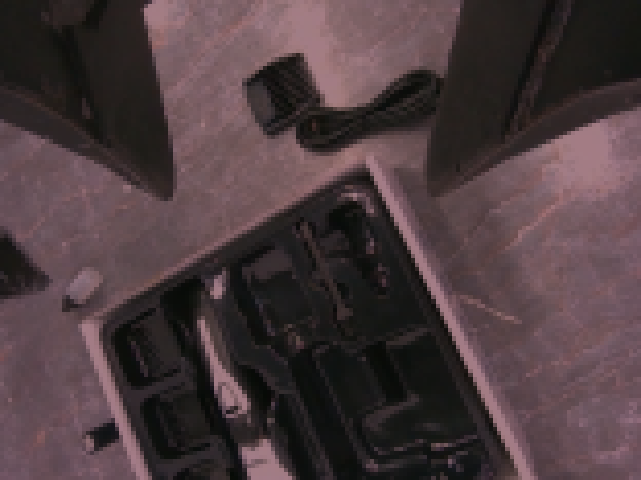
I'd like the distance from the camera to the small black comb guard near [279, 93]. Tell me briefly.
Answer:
I'd say 14.0 inches.
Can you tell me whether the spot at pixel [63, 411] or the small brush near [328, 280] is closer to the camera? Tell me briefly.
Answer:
The small brush near [328, 280], it seems.
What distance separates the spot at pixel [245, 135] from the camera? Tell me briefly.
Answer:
It's 15.0 inches away.
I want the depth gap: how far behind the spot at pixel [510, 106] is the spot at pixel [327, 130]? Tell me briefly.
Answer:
Roughly 10.2 inches farther from the camera.
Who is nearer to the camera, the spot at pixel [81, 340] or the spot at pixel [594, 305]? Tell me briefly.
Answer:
Pretty sure it's the spot at pixel [594, 305].
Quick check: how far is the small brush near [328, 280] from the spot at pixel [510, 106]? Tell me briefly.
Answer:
8.6 inches or so.
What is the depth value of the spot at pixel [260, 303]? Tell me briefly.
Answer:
13.2 inches, roughly.
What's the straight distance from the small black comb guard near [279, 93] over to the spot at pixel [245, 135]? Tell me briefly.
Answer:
1.8 inches or so.
